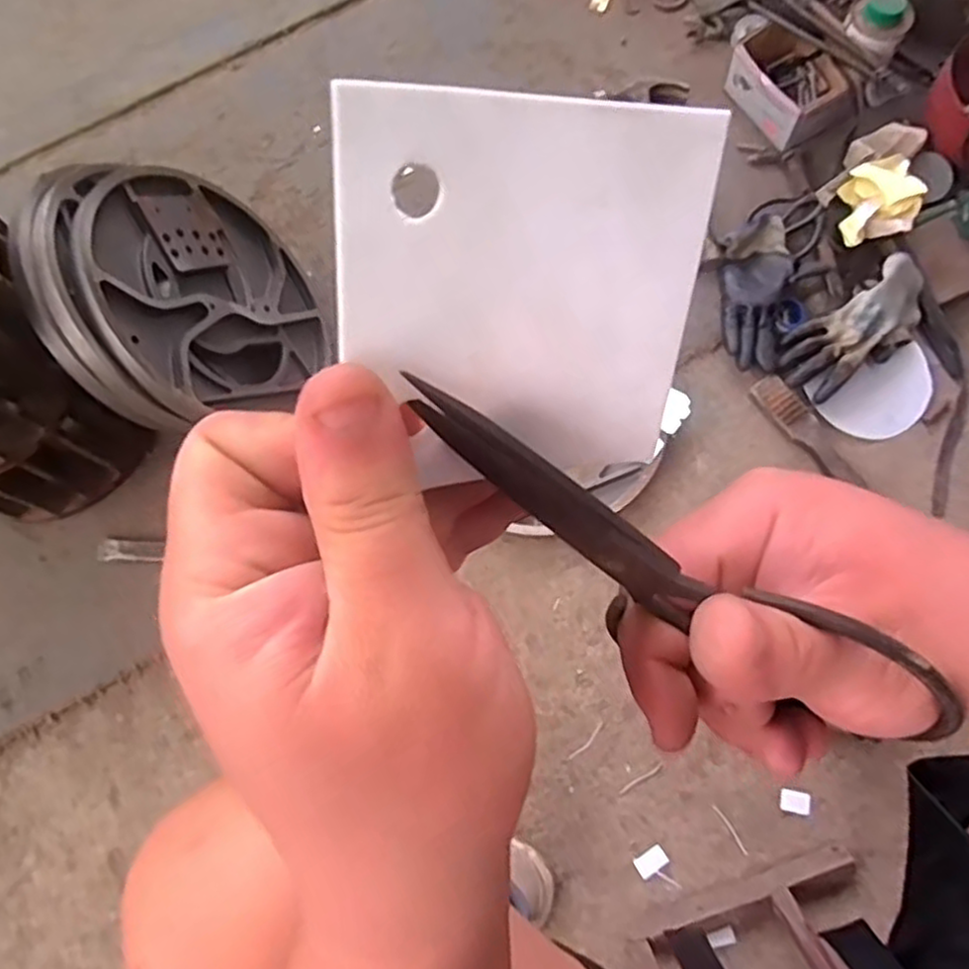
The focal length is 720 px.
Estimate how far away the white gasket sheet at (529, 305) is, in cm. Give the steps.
Edges: (580, 97), (580, 483)
Real size ≈ 9.0 cm
Apparent size = 483 - 97 = 386 px
Distance = focal length * real size / apparent size = 720 * 9.0 / 386 = 16.8 cm
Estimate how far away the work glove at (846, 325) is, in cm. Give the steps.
Edges: (787, 384), (923, 277)
Real size ≈ 22.6 cm
Apparent size = sqrt((923 - 787)^2 + (384 - 277)^2) = 173 px
Distance = focal length * real size / apparent size = 720 * 22.6 / 173 = 94.1 cm
